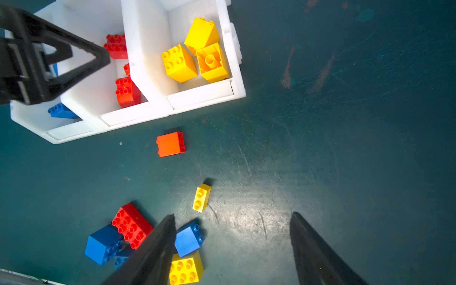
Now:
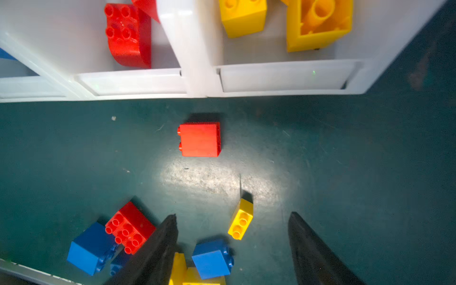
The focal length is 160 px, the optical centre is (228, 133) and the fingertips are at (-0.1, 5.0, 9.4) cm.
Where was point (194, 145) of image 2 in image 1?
[166, 148]
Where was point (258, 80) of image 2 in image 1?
[188, 99]
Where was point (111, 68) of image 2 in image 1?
[117, 109]
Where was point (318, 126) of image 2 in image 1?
[240, 122]
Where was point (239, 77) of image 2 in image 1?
[178, 99]
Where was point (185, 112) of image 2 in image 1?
[162, 130]
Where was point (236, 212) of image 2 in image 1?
[196, 191]
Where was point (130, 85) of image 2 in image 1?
[126, 116]
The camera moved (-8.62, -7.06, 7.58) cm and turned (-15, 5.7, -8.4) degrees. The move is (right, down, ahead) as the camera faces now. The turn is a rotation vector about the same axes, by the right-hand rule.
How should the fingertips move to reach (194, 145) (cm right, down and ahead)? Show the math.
Same point in image 1: (166, 148)
Lens distortion: small
With the camera's turn undone = (166, 148) rotated by (15, -5.7, 8.4) degrees = (147, 95)
Parallax in y = 95 - 145 = -50 px
Pixels from centre = 95 - 133 = -38 px
Depth = (focal length * move down - pixels from centre * move ahead) / parallax = (160 * (-7.06) - (-38) * 7.58) / (-50) = (-1129.6 - (-288.04)) / (-50) = -841.56 / (-50) = 16.8 cm
Right of the camera = (x - centre x) * depth / focal length = (194 - 228) * 16.8 / 160 = -3.6 cm
Down from the camera = (y - centre y) * depth / focal length = (145 - 133) * 16.8 / 160 = 1.3 cm
From the fingertips = (right, down, depth) - fingertips = (-3.6, 1.3, 16.8) - (-0.1, 5.0, 9.4) = (-3.5, -3.7, 7.4) cm
Would closing now pinch that exact spot? no
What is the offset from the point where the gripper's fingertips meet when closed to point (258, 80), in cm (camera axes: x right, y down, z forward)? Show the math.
Same point in image 1: (188, 99)
Lens distortion: small
With the camera's turn undone = (188, 99) rotated by (15, -5.7, 8.4) degrees = (175, 42)
Parallax in x = 175 - 258 = -83 px
Pixels from centre = 175 - 228 = -53 px
Depth = (focal length * move right - pixels from centre * move ahead) / parallax = (160 * (-8.62) - (-53) * 7.58) / (-83) = (-1379.2 - (-401.74)) / (-83) = -977.46 / (-83) = 11.8 cm
Right of the camera ≈ 2.2 cm
Down from the camera ≈ -3.7 cm
From the fingertips = (right, down, depth) - fingertips = (2.2, -3.7, 11.8) - (-0.1, 5.0, 9.4) = (2.3, -8.7, 2.4) cm
Would closing now pinch that exact spot? no
